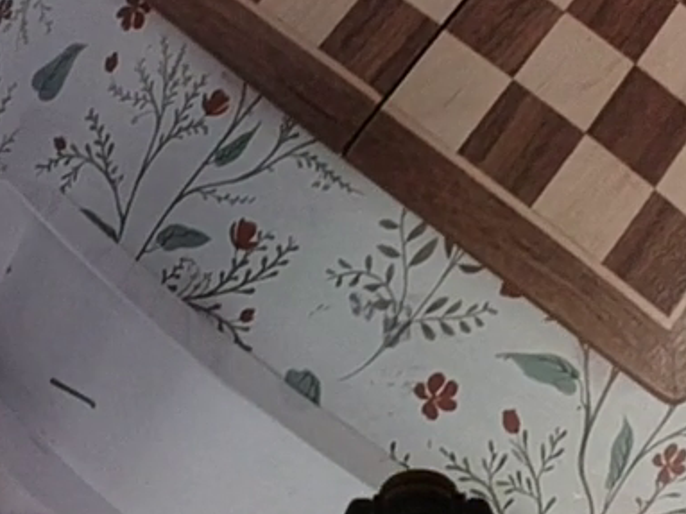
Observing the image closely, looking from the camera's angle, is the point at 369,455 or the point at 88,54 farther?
the point at 88,54

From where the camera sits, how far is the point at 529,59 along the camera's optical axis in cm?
18.5

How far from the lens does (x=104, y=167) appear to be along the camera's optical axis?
242 mm

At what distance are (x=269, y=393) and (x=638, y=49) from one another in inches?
6.77

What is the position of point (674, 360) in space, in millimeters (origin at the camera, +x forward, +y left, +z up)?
(179, -108, -36)

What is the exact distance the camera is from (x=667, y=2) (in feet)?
0.57

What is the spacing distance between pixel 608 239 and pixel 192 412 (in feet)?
0.55

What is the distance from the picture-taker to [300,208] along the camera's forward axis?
22.7 cm

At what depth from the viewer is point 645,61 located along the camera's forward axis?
0.583 feet

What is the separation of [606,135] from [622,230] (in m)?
0.03

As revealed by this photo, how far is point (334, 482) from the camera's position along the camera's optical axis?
22.5cm

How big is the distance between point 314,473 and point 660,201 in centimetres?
16.0

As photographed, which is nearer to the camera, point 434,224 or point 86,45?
point 434,224

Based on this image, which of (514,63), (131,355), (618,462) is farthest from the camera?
(131,355)

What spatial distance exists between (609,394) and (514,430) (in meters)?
0.04

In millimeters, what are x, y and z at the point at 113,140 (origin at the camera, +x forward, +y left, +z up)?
(241, 97, 47)

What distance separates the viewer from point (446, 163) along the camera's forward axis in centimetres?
19.1

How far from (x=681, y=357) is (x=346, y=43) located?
6.06 inches

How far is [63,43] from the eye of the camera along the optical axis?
24.6 cm

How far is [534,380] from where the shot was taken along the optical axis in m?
0.21

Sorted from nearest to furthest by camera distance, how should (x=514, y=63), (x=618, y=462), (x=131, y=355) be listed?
(x=514, y=63), (x=618, y=462), (x=131, y=355)

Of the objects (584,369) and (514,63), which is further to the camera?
(584,369)

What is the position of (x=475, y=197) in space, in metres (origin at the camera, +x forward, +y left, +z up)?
(0.190, -0.042, 0.019)
